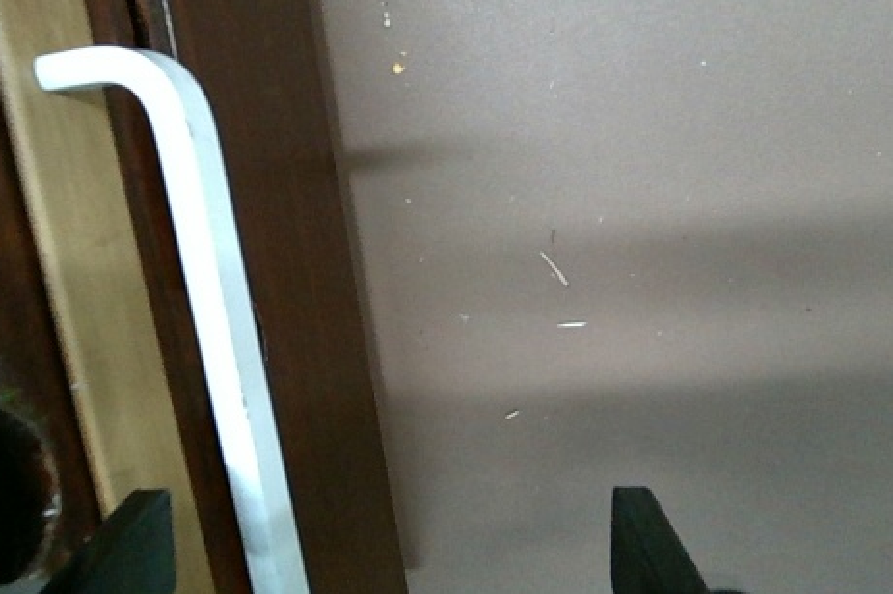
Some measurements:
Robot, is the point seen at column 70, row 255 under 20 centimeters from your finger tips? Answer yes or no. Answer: Yes
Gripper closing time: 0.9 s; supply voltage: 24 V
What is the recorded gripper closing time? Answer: The recorded gripper closing time is 0.9 s.
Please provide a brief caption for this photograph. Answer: White bent bar beside a grey surface
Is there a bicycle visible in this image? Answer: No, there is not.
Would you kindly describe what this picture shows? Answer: The picture shows a white bar with a bent end over dark brown and tan strips, next to a grey surface scattered with small bits of debris, with dark gripper fingers at the lower edge.
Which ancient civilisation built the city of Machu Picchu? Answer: The Inca civilisation
